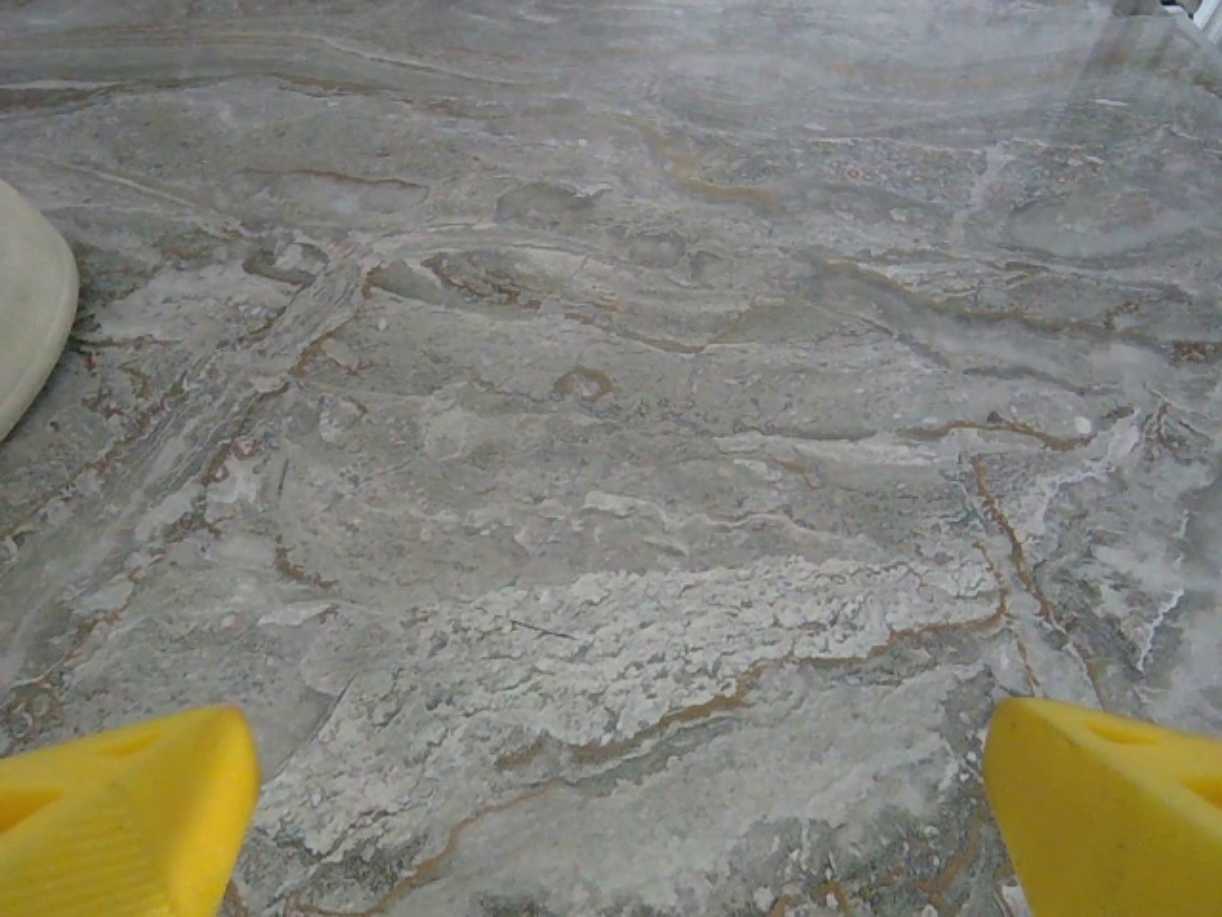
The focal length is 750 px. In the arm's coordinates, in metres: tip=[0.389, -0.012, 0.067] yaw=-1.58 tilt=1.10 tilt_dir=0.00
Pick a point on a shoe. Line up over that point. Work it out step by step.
Shoe: at (23, 306)
Spot straight below the gripper: (627, 829)
Offset right in the image ≈ -0.156 m
Offset up in the image ≈ 0.123 m
Image right, in the arm's axes = (cos(yaw), sin(yaw)) = (cos(-1.58), sin(-1.58)) = (-0.009, -1.000)
Image up, in the arm's axes = (-sin(yaw), cos(yaw)) = (1.000, -0.009)
Move = offset right × image right + offset up × image up = -0.156 × (-0.009, -1.000) + 0.123 × (1.000, -0.009) = (0.124, 0.155) m
Goal = tip + move = (0.389, -0.012) + (0.124, 0.155) = (0.513, 0.143) m
Distance to move = √(0.124² + 0.155²) = 0.198 m
Lined up before moving (within 0.02 m)? 0.198 ≥ 0.02, so no
